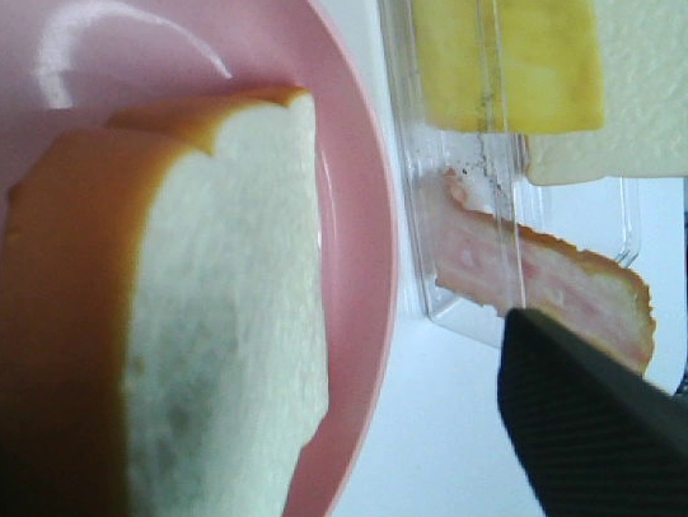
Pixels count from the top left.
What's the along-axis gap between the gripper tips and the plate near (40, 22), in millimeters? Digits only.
58
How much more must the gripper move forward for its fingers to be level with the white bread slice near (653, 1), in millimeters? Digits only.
192
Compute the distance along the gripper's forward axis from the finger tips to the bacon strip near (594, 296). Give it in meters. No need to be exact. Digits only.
0.09
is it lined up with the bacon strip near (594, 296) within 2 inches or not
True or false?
False.
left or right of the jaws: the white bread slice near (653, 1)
right
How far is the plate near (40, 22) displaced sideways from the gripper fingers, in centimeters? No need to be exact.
left by 6
